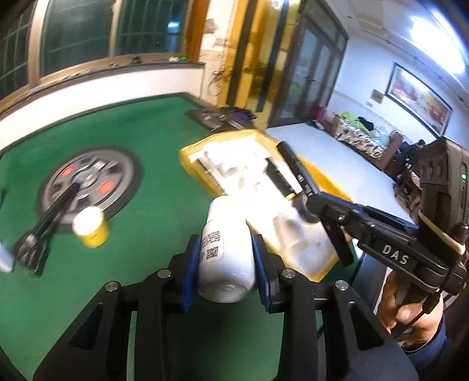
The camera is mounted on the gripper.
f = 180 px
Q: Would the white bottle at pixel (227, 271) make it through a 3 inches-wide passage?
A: yes
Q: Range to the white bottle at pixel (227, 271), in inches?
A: 3.3
